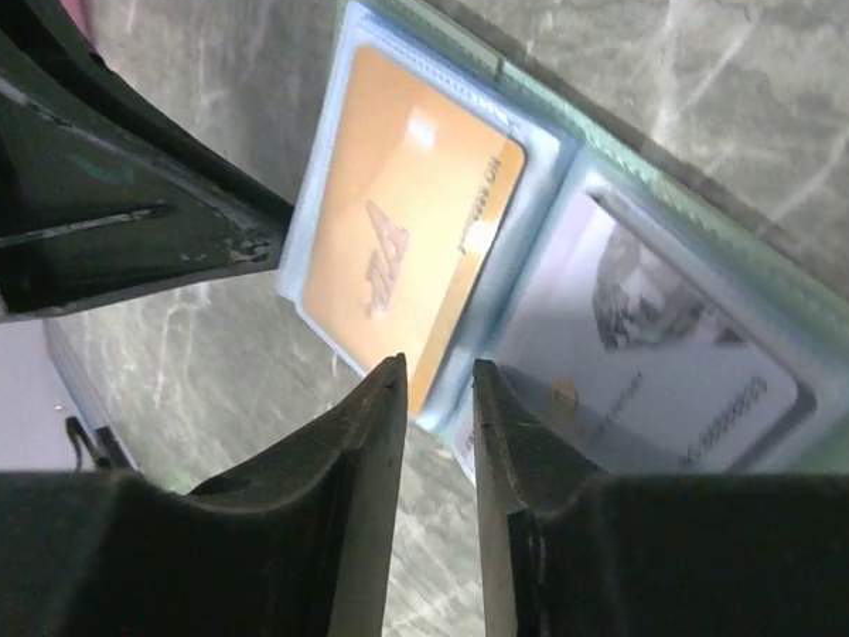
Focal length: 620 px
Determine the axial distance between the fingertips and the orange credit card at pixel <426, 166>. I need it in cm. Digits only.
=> 3.4
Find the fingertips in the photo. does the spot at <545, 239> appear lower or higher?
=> higher
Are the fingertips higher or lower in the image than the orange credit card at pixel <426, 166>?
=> lower
